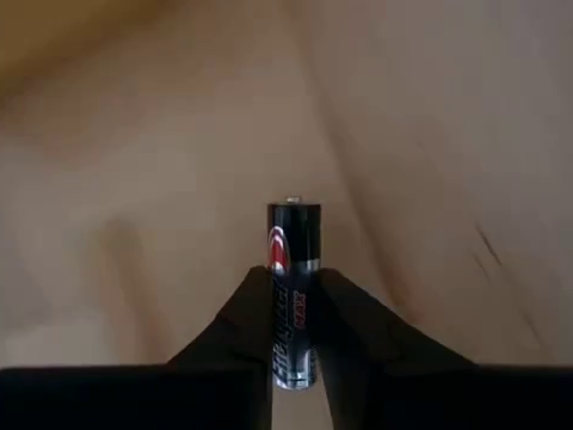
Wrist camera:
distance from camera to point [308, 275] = 9.5 cm
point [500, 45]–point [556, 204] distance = 4.9 cm
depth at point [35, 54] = 13.0 cm
